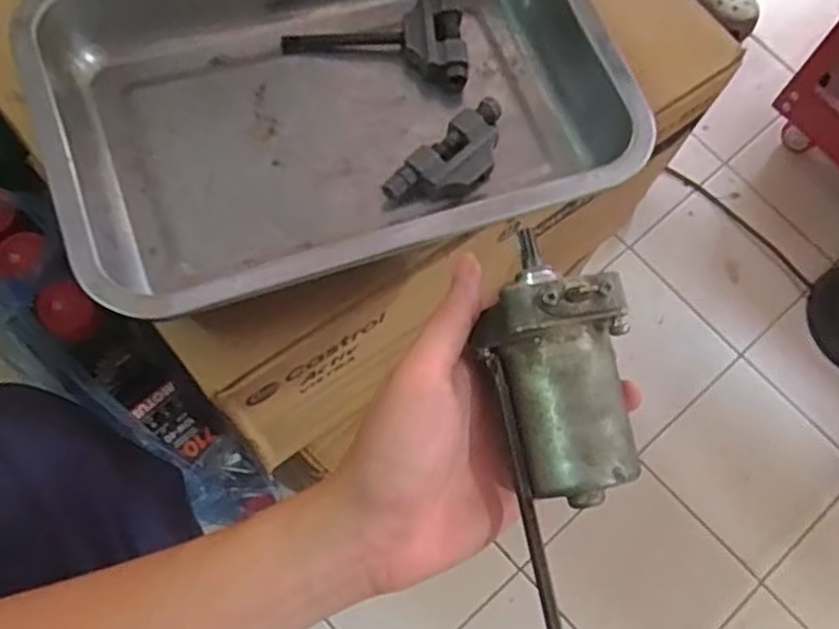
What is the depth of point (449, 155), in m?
0.399
